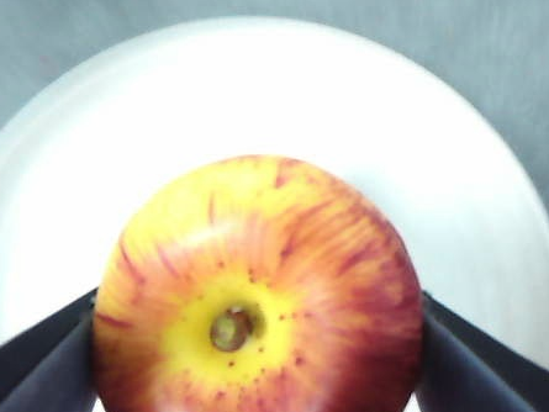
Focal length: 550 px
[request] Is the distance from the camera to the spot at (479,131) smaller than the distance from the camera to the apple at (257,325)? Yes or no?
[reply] No.
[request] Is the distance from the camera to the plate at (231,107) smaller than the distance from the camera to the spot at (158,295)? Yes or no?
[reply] No.
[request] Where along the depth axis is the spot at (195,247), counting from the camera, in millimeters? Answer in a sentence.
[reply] The spot at (195,247) has a depth from the camera of 102mm.
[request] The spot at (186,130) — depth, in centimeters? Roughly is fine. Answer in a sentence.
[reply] The distance between the lens and the spot at (186,130) is 21cm.
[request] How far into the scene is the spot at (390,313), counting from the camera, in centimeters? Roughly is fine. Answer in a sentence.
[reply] The range from the camera to the spot at (390,313) is 10cm.
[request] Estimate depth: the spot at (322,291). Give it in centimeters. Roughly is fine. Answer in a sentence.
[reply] The range from the camera to the spot at (322,291) is 10cm.
